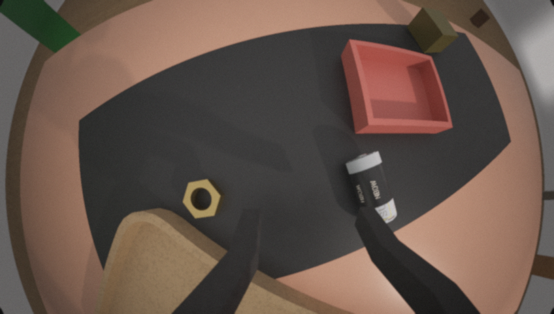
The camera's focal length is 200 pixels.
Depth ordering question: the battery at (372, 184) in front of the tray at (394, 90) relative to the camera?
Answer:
yes
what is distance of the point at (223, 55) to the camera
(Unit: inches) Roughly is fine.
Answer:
6 inches
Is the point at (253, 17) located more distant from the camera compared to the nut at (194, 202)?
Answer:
yes
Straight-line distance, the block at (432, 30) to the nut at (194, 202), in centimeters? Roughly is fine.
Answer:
29 centimeters
